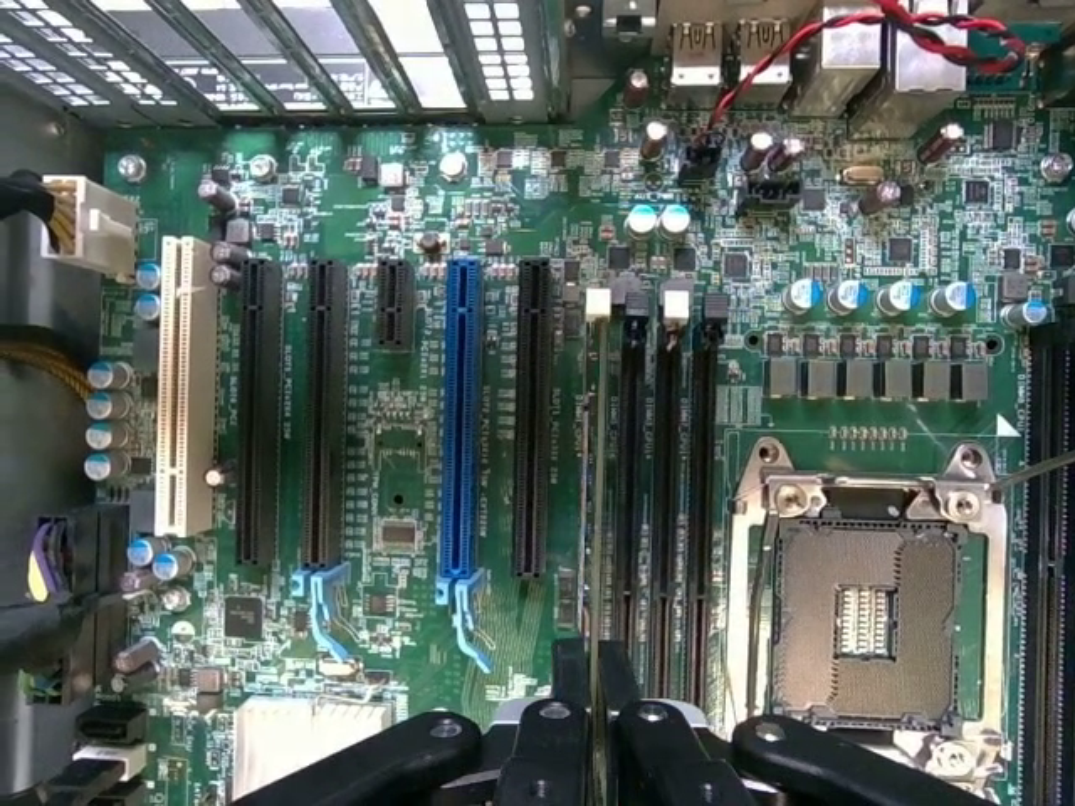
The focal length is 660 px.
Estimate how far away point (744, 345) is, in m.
0.191
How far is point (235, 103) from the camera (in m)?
0.189
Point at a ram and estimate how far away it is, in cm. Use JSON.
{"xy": [597, 487], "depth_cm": 18.9}
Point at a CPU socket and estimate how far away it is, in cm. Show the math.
Location: (874, 607)
Endpoints: (725, 604), (1007, 619)
Apparent size = sqrt((1007 - 725)**2 + (619 - 604)**2) = 282 px
Real size ~ 7.9 cm
Distance = focal length * real size / apparent size = 660 * 7.9 / 282 = 18.5 cm
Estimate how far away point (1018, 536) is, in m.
0.185
